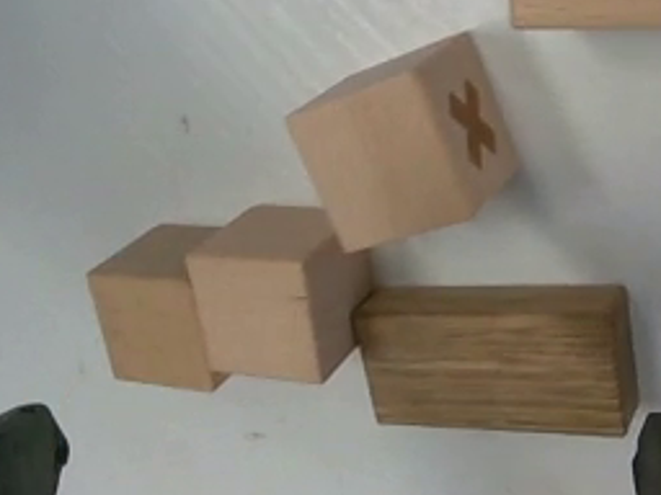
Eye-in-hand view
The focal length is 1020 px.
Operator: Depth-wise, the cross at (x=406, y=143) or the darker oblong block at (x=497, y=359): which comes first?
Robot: The cross
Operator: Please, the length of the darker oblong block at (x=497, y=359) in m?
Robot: 0.060 meters
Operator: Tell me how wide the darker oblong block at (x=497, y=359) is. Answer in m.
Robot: 0.032 meters
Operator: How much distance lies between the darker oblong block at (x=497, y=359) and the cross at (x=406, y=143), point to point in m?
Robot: 0.056 meters
